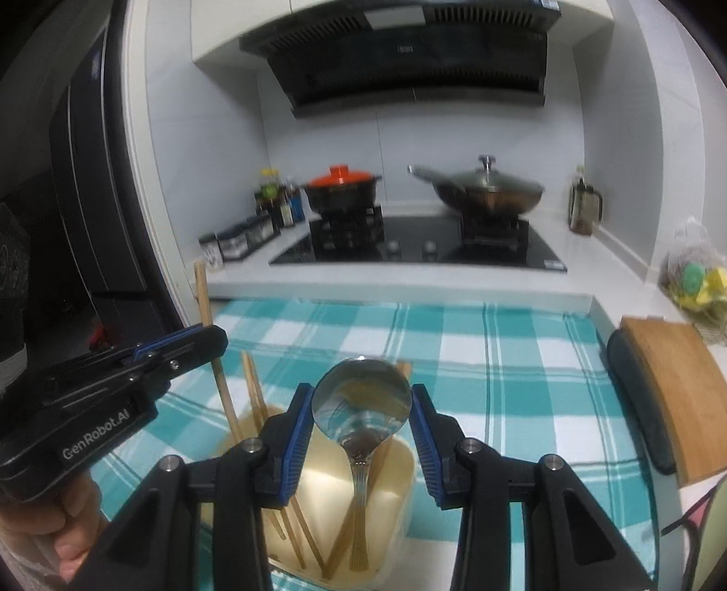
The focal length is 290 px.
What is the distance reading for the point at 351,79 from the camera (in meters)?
0.734

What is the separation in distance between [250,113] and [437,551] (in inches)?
52.02

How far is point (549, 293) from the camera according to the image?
47.5 centimetres

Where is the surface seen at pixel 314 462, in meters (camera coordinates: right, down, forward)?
(-0.056, 0.190, 0.286)

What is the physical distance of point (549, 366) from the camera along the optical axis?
380 millimetres

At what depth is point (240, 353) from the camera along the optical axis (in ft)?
1.669

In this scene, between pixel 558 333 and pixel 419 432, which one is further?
pixel 558 333

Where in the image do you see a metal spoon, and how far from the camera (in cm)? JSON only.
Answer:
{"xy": [362, 407], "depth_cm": 9.8}

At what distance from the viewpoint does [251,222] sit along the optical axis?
0.873 m

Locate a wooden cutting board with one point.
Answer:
[672,388]

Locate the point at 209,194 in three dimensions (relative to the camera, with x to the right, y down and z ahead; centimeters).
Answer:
(-49.2, -33.3, 78.7)

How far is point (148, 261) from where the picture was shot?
65.0 centimetres

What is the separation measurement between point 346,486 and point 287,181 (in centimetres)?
105.9

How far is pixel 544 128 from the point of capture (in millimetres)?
736

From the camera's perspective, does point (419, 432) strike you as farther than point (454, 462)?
Yes

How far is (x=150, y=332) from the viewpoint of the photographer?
86.0 cm

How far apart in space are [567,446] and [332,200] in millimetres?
765

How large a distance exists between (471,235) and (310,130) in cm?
74.3

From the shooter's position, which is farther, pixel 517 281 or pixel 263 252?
pixel 263 252
